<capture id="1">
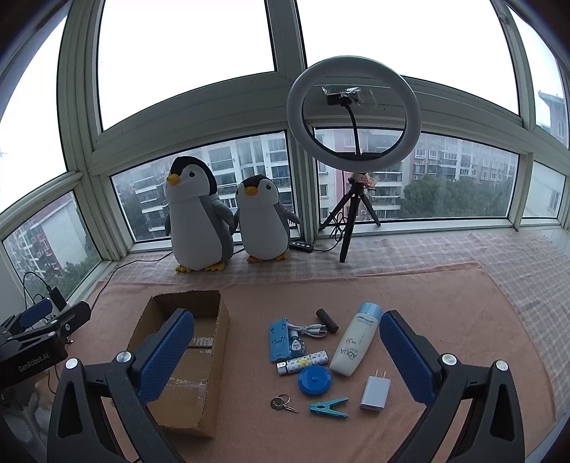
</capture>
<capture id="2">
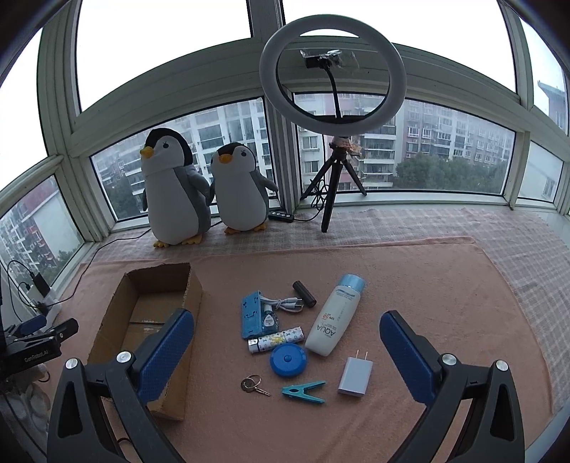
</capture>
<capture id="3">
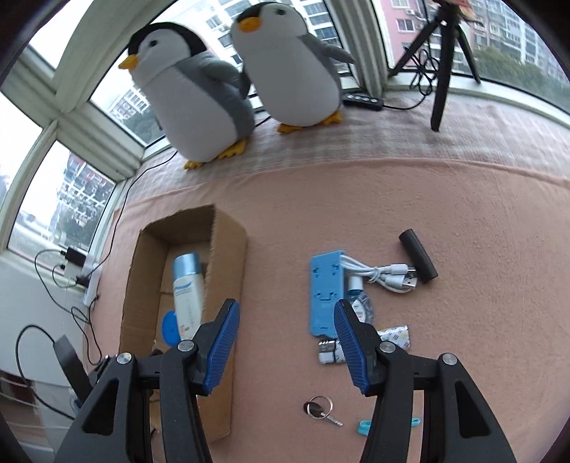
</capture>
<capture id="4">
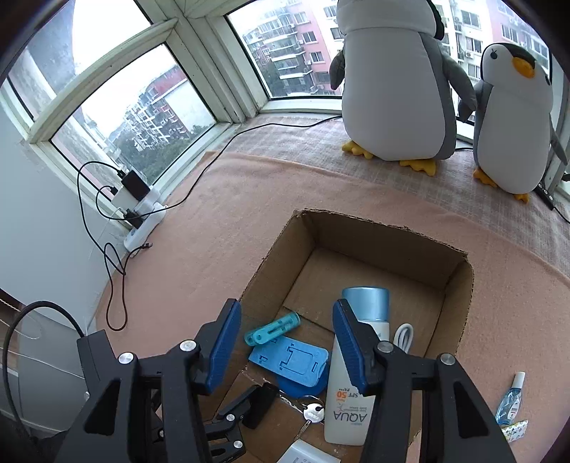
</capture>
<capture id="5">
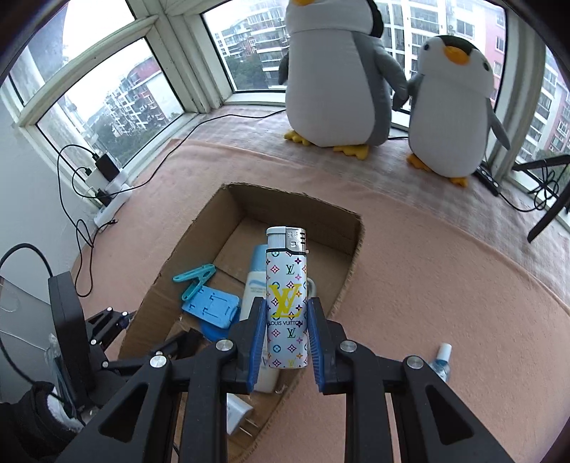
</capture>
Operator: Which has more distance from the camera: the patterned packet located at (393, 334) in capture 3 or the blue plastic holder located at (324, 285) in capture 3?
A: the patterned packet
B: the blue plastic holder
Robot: B
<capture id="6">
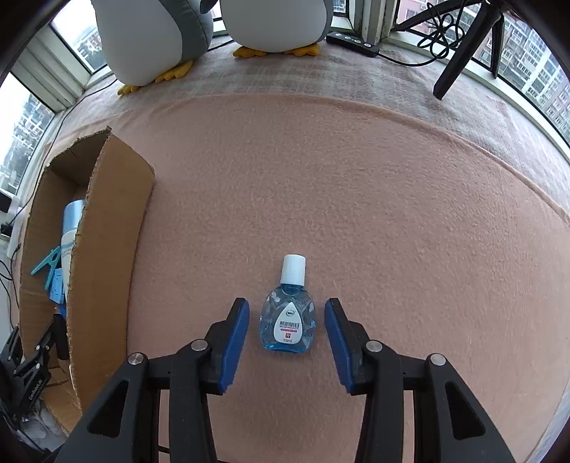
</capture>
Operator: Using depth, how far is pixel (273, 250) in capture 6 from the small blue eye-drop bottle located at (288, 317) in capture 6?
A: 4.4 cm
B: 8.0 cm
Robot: A
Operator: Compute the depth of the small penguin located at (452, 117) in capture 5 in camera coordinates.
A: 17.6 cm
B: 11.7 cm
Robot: A
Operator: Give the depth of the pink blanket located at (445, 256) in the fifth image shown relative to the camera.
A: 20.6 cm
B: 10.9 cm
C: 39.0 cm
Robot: A
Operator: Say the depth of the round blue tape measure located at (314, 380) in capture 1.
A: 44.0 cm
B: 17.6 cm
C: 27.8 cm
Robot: C
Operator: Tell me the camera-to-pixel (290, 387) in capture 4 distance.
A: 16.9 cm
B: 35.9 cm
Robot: A
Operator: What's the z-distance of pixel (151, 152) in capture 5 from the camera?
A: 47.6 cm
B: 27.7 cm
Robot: A
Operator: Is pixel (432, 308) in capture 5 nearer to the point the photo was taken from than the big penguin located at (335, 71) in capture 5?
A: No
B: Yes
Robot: B
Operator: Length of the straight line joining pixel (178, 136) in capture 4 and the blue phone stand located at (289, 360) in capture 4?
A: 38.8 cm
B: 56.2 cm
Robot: B
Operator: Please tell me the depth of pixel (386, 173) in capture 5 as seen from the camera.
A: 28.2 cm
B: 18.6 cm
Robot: A
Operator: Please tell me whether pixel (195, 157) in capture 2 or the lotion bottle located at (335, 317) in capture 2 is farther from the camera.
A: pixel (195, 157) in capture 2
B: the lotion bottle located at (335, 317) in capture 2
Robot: A
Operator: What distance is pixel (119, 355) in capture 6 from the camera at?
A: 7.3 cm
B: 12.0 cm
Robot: B
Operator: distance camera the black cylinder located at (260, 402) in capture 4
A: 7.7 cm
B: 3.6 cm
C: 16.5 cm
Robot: C
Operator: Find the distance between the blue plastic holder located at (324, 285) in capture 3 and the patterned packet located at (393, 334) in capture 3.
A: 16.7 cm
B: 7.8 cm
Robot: B
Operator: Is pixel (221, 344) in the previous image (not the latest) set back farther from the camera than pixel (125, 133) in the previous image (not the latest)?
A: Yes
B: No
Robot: B
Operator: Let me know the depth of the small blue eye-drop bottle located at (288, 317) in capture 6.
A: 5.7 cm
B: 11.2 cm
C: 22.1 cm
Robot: B
